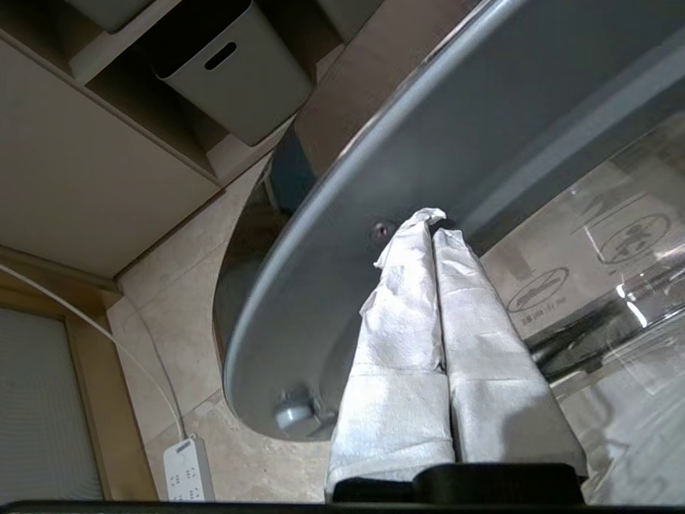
Looking through the camera, the white power strip at (x=188, y=467) is about 1.06 metres away.
The white power strip at (x=188, y=467) and the spot at pixel (x=163, y=315) sit about 0.39 metres from each other.
The spot at pixel (x=246, y=484) appears at a camera distance of 1.00 metres.
The photo places the spot at pixel (x=163, y=315) at a depth of 1.26 metres.
The spot at pixel (x=200, y=335) appears at a camera distance of 1.18 metres.
Relative to the camera, the spot at pixel (x=167, y=360) sits at a depth of 1.21 metres.
The 3D distance between the spot at pixel (x=246, y=484) and the spot at pixel (x=167, y=360) comes to 0.39 metres.
